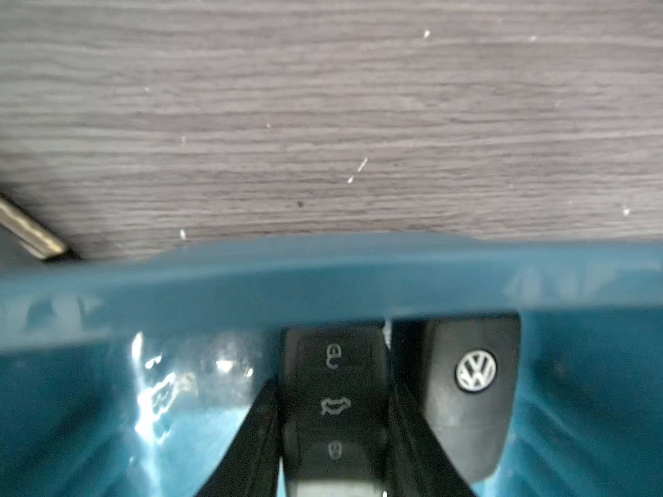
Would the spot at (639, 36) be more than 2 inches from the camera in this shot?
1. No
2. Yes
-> 2. Yes
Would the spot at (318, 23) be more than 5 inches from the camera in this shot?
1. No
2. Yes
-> 1. No
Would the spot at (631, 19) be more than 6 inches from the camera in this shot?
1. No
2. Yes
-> 1. No
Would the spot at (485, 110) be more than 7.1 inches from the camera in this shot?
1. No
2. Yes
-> 1. No
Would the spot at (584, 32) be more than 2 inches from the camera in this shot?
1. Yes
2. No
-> 1. Yes
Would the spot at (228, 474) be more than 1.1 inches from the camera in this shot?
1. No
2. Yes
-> 2. Yes
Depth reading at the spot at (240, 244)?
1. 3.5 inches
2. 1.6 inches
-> 1. 3.5 inches
